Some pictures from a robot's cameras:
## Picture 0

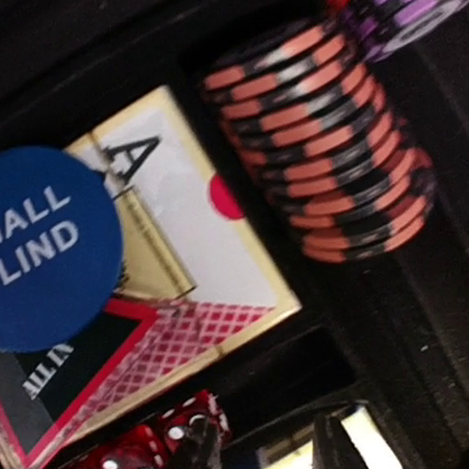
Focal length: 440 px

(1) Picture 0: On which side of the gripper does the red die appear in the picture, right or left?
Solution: left
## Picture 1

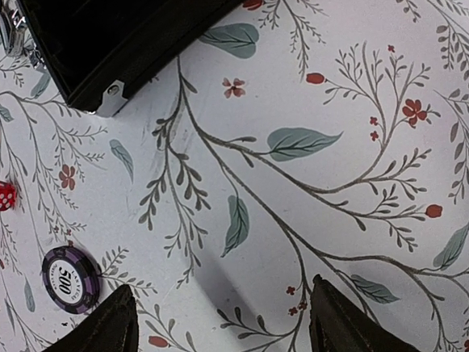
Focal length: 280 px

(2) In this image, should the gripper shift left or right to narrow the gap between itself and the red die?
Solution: left
